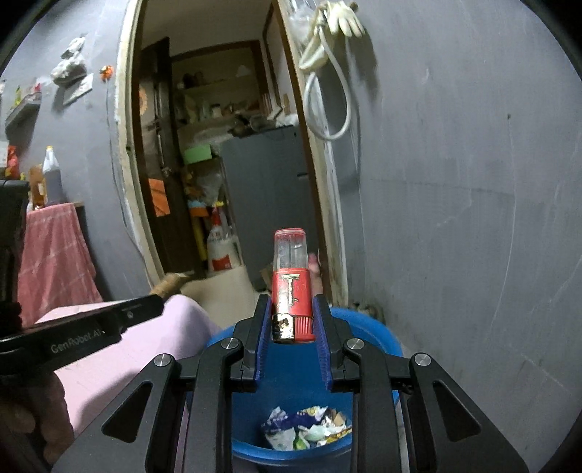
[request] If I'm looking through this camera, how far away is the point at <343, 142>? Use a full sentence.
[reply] The point at <343, 142> is at a depth of 75.3 centimetres.
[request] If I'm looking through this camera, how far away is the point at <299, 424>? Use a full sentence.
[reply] The point at <299, 424> is at a depth of 33.3 centimetres.
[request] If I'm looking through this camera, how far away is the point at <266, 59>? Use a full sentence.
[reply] The point at <266, 59> is at a depth of 153.9 centimetres.
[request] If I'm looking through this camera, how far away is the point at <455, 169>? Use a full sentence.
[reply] The point at <455, 169> is at a depth of 36.2 centimetres.
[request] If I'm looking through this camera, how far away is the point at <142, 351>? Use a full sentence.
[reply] The point at <142, 351> is at a depth of 18.9 centimetres.
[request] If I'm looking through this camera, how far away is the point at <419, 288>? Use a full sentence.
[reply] The point at <419, 288> is at a depth of 57.5 centimetres.
